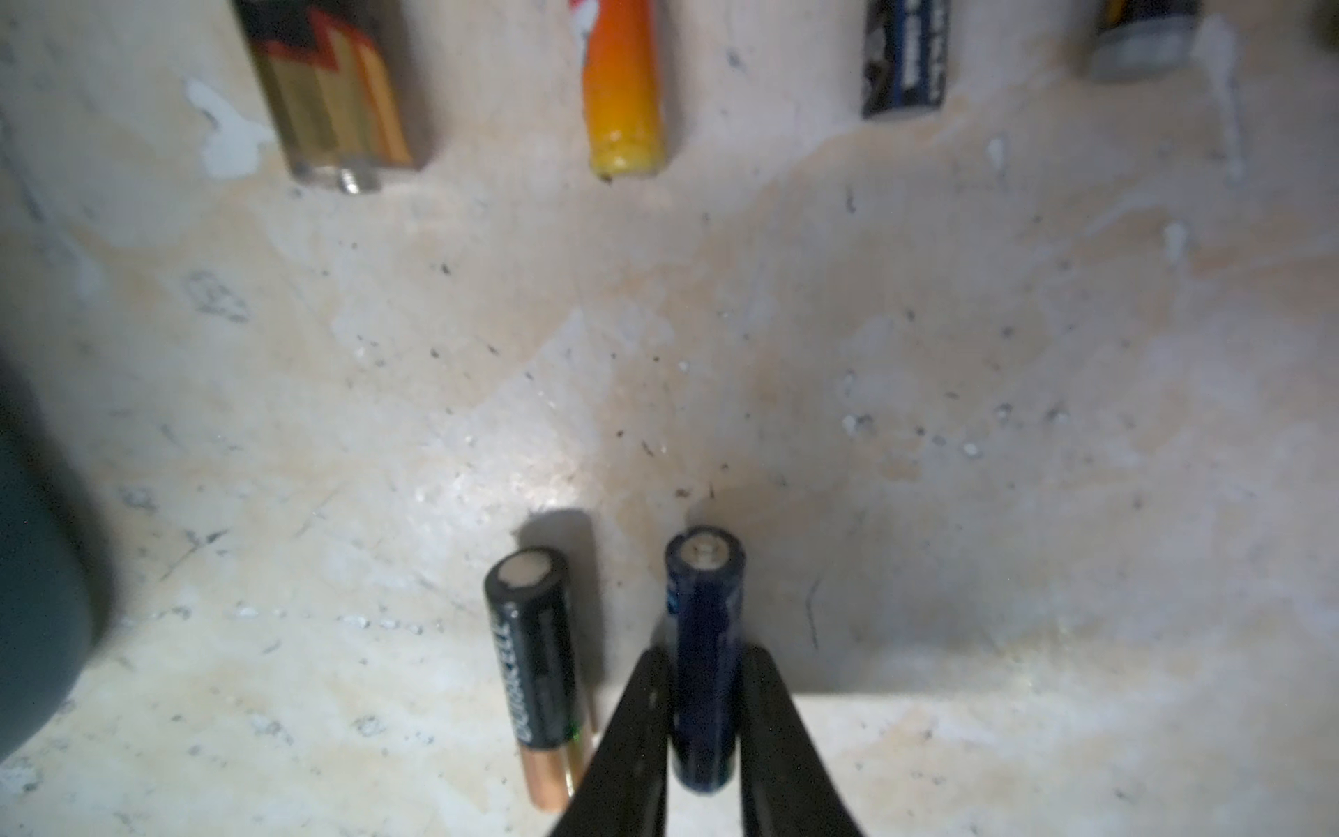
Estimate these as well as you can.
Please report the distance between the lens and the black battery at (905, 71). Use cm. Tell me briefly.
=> Looks like 5.5 cm.
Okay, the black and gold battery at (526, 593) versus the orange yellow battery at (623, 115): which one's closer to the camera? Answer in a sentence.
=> Pretty sure it's the orange yellow battery.
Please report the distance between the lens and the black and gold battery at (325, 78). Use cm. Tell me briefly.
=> Estimated at 5.3 cm.
